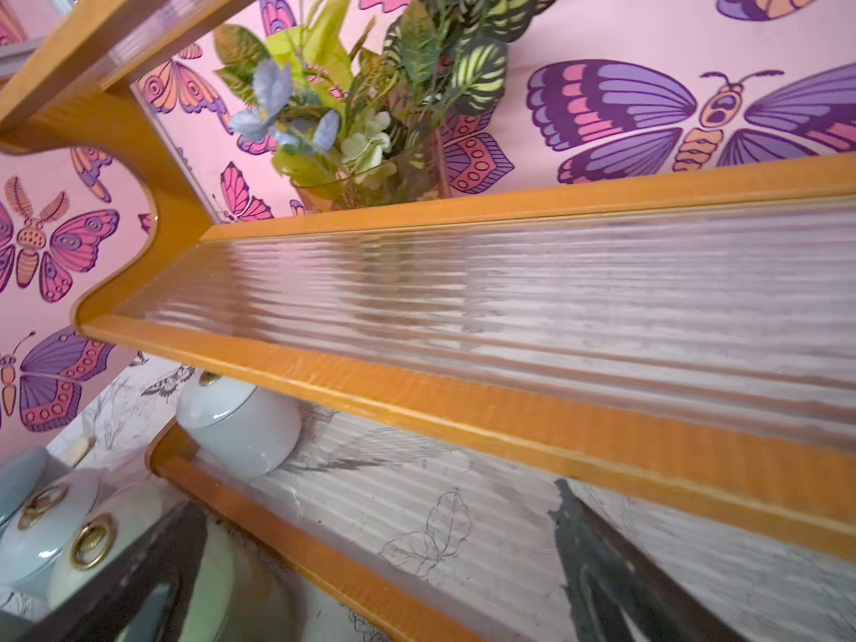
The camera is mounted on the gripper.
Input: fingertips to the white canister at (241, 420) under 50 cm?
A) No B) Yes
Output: B
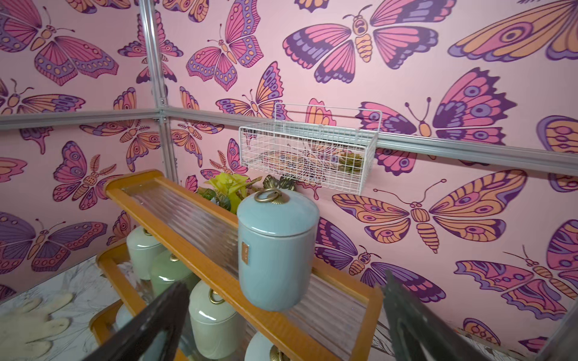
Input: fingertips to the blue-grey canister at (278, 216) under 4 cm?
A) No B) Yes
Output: A
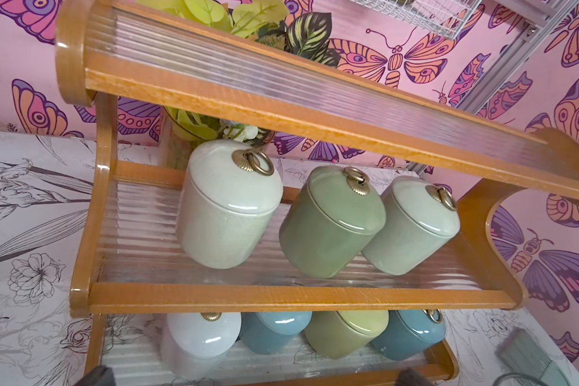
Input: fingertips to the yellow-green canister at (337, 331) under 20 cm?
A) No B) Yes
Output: A
